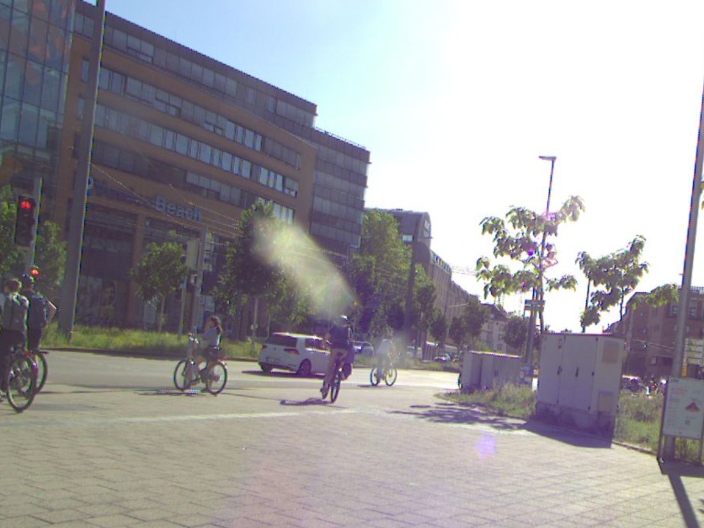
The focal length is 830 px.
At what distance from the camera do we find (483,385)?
26.1m

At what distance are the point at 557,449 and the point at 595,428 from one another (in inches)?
134

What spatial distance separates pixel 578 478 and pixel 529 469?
2.26 ft

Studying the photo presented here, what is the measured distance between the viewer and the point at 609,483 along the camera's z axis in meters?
9.21

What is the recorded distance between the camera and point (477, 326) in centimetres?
6779

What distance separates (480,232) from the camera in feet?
78.0

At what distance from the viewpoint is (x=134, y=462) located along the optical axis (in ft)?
27.4

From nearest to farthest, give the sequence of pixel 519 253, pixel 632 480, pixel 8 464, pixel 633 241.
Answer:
pixel 8 464 → pixel 632 480 → pixel 519 253 → pixel 633 241

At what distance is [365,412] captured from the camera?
1603cm

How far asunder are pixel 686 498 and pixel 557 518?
2482 mm

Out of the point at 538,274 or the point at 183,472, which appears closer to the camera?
the point at 183,472

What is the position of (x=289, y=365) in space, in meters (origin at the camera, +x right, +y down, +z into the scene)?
(-2.08, 3.39, 29.06)

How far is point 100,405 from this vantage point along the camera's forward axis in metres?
13.6

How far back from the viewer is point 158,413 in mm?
12946

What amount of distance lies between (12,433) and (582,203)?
688 inches

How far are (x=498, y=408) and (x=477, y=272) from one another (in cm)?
527

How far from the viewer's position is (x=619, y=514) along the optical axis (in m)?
7.25

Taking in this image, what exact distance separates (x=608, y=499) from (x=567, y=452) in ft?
13.5

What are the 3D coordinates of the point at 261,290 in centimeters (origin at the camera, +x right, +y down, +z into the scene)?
(-374, 113, 3704)

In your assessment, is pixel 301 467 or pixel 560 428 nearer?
pixel 301 467

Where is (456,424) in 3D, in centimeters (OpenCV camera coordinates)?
(195, 286, 1525)

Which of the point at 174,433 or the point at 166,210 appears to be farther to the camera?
the point at 166,210

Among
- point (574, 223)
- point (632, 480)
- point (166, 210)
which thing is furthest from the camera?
point (166, 210)
